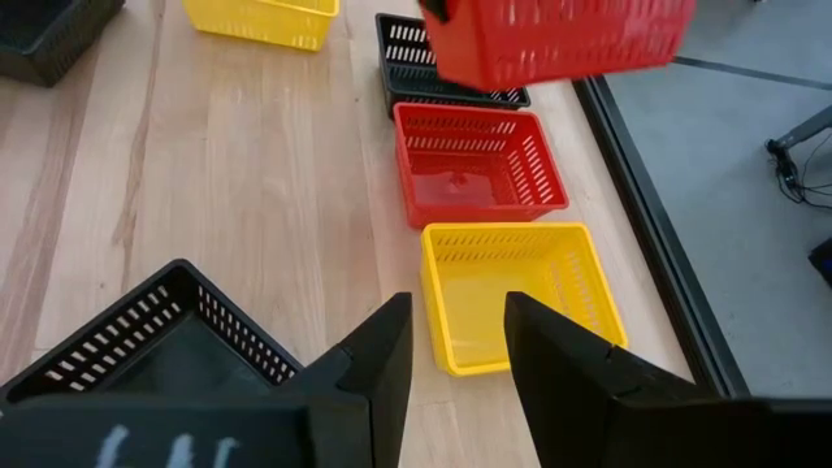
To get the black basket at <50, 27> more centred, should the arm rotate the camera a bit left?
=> yes
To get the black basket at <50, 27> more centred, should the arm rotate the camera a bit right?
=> no
